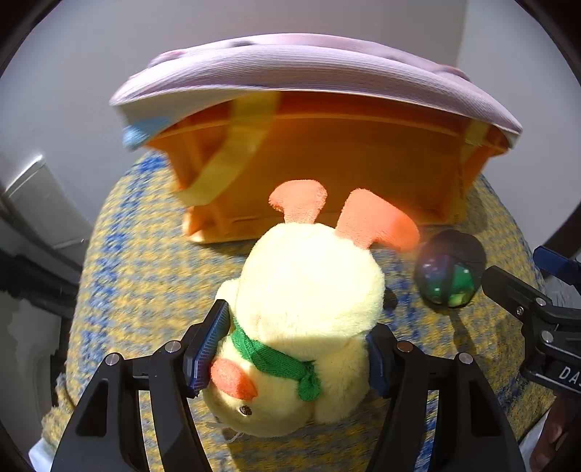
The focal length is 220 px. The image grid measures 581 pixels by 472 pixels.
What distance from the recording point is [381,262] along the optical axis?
0.567 ft

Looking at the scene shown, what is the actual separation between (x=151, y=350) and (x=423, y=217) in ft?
0.836

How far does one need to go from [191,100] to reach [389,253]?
177 mm

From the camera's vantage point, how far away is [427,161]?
12.9 cm

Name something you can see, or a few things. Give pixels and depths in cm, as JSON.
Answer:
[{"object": "yellow plush duck", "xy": [309, 312], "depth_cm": 7.9}]

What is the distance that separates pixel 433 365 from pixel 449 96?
0.132m

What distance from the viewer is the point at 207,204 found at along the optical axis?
152mm

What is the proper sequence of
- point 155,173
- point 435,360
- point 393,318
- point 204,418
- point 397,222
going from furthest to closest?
1. point 155,173
2. point 393,318
3. point 204,418
4. point 397,222
5. point 435,360

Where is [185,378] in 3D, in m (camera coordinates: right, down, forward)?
(-0.037, 0.049, 0.063)

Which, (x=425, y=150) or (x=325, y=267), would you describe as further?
(x=425, y=150)

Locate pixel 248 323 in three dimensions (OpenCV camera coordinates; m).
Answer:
(-0.016, 0.032, 0.084)

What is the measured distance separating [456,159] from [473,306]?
132 millimetres

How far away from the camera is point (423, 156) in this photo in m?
0.126

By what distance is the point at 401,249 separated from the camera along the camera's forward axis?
89mm

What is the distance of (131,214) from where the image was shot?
20.7 cm

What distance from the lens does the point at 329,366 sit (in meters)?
0.078

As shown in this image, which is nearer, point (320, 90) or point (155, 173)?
point (320, 90)

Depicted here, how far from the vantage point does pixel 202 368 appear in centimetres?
7.0
